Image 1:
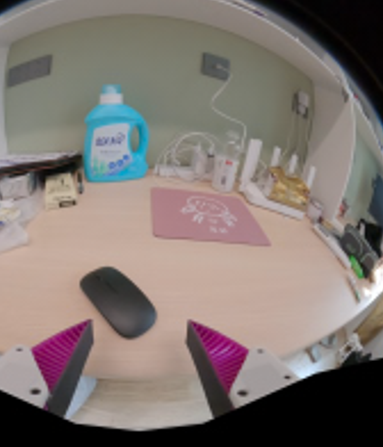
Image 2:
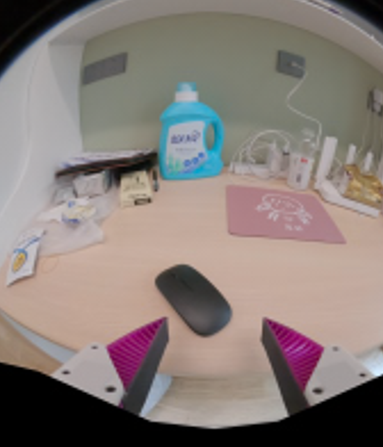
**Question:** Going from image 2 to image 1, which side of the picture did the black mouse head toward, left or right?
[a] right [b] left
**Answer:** [b]

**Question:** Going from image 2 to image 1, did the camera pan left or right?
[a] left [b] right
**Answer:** [b]

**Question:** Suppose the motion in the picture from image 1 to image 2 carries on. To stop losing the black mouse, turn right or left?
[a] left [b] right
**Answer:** [b]

